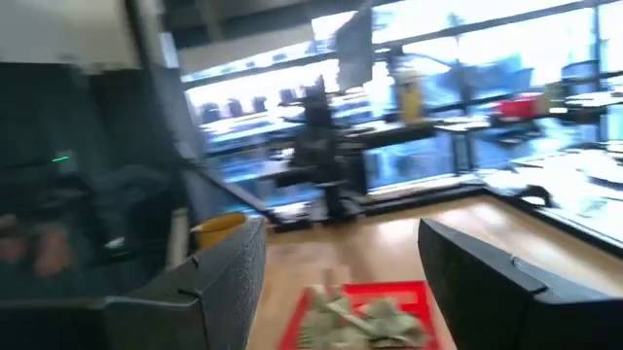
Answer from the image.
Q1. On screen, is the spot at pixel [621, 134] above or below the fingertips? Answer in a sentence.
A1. The spot at pixel [621, 134] appears above the fingertips in the image.

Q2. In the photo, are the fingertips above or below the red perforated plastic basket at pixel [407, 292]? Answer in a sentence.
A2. The fingertips appear above the red perforated plastic basket at pixel [407, 292] in the photo.

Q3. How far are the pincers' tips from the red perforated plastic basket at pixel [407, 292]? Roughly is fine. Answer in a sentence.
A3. Distance from the claw tips to the red perforated plastic basket at pixel [407, 292] is estimated at 30 cm.

